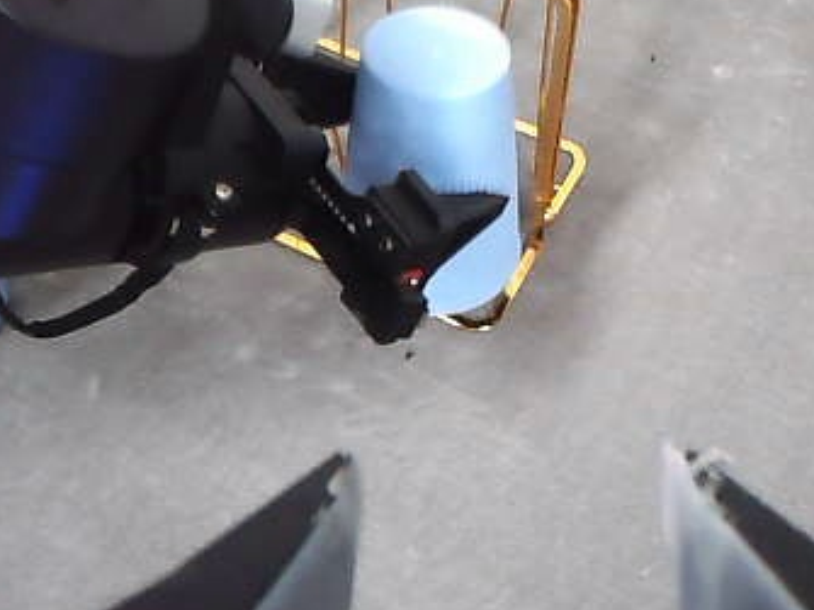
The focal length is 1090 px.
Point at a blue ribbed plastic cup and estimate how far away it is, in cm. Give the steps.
Position in the image: (436, 95)
Edges: (347, 165), (515, 155)
Apparent size = √((515 − 347)² + (165 − 155)²) = 168 px
True size ≈ 6.3 cm
Depth = focal length × true size ÷ apparent size = 1090 × 6.3 ÷ 168 = 40.9 cm
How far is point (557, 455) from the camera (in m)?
0.483
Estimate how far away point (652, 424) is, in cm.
49.6
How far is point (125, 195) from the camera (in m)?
0.300
